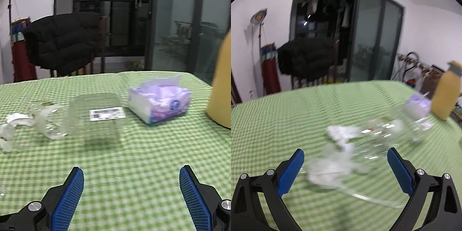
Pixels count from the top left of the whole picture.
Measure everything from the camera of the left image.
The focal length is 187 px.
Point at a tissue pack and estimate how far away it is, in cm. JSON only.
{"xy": [159, 102], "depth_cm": 39.7}
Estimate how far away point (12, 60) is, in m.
1.45
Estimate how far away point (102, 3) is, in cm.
292.3
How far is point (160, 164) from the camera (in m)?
0.32
